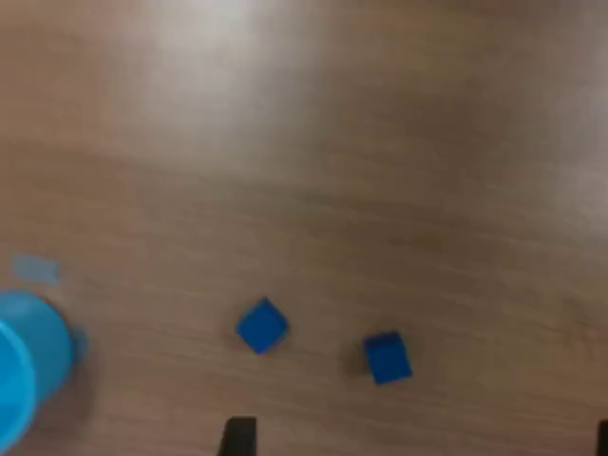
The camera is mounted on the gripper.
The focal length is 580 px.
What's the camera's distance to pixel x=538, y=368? Approximately 41.2 cm.
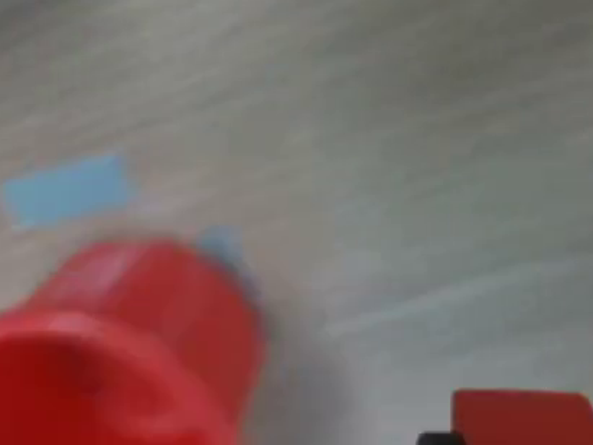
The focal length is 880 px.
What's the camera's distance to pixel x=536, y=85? Approximately 26.4 cm.
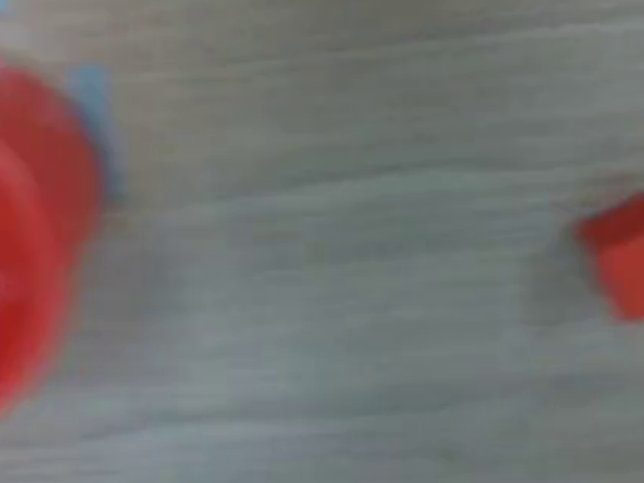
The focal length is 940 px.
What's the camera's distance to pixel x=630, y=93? Approximately 27.7 cm.
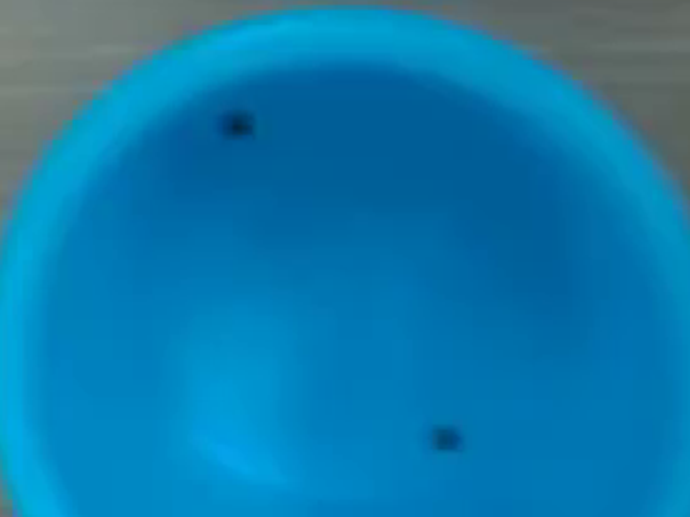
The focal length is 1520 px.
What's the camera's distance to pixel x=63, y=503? Approximately 21.3 cm.
